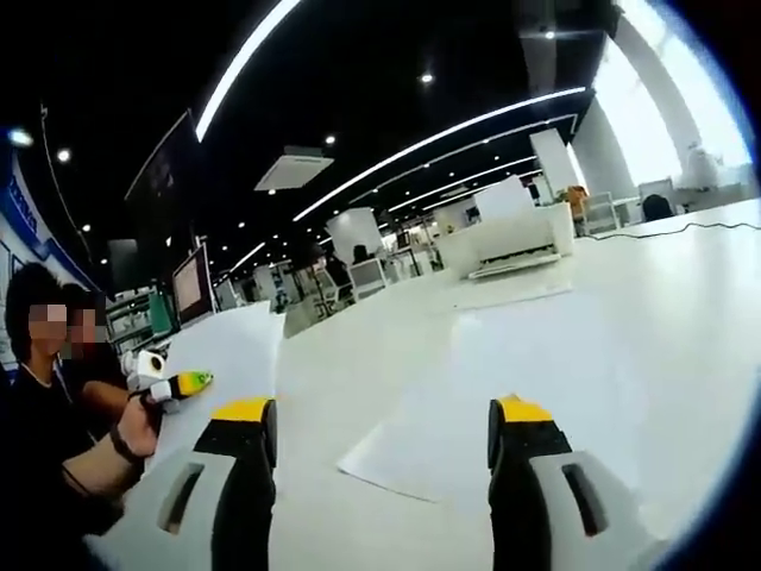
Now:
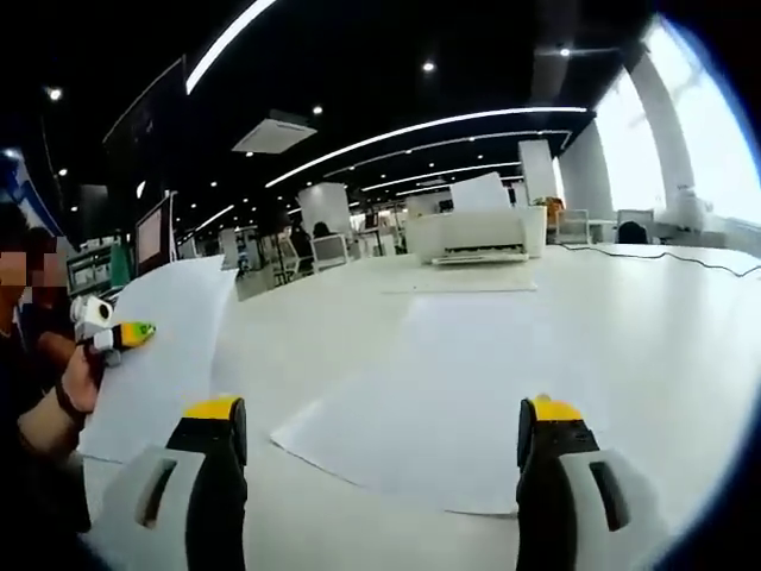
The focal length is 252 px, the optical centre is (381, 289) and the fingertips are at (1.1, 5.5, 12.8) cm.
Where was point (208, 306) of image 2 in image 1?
[262, 350]
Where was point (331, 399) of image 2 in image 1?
[390, 421]
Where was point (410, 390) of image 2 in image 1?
[463, 406]
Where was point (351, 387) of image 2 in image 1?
[408, 410]
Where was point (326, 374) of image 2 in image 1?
[384, 401]
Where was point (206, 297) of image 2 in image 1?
[259, 342]
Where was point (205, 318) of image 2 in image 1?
[260, 361]
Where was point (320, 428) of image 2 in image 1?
[384, 452]
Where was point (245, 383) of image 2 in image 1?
[308, 418]
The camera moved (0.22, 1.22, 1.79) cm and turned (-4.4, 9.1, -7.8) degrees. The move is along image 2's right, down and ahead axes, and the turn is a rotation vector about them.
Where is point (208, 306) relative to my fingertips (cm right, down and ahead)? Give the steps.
In image 1: (262, 350)
Lens distortion: too large to triangulate
Depth by eye ≈ 23.5 cm
Right of the camera ≈ -19.5 cm
Down from the camera ≈ 2.0 cm
From the fingertips = (right, down, depth) − fingertips = (-19.5, 2.0, 23.5) − (1.1, 5.5, 12.8) = (-20.6, -3.5, 10.7) cm
Is that point where the fingertips would close? no
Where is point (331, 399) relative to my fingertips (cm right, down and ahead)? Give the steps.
In image 1: (390, 421)
Lens distortion: small
Without the rotation = (390, 421) rotated by (4.4, -9.1, 7.8) degrees = (334, 396)
Disparity in x = 334 − 331 = 3 px, too small to triangulate
Depth by eye ≈ 19.5 cm
Right of the camera ≈ -4.2 cm
Down from the camera ≈ 9.3 cm
From the fingertips = (right, down, depth) − fingertips = (-4.2, 9.3, 19.5) − (1.1, 5.5, 12.8) = (-5.3, 3.8, 6.7) cm
Is that point where the fingertips would close? no
